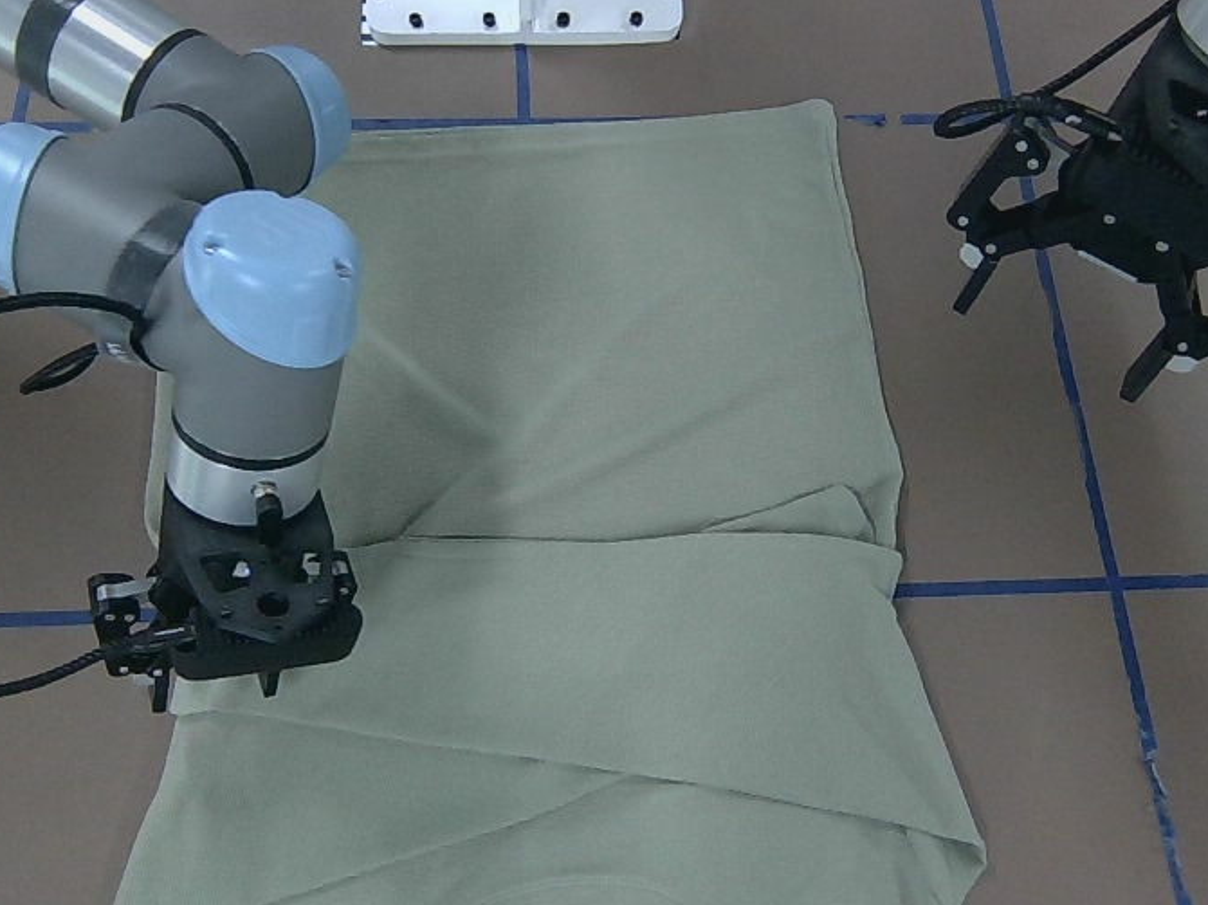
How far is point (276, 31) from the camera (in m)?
1.024
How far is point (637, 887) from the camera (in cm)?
75.7
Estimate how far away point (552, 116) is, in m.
1.003
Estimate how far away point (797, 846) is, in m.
0.776
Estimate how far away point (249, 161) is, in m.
0.635
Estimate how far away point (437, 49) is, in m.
1.020
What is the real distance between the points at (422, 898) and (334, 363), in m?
0.362
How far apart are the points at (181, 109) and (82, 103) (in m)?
0.088
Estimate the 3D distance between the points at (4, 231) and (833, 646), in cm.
53.9
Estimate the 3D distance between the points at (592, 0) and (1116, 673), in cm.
66.1
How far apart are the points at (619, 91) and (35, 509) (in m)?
0.545
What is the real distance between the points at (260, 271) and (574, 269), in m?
0.442
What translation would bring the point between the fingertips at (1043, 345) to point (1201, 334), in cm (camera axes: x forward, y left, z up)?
-4.7, -5.8, 0.1
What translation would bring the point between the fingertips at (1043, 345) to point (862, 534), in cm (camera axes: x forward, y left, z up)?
21.1, 4.9, -11.1
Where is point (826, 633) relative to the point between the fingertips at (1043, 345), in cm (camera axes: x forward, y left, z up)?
18.8, 7.7, -17.5
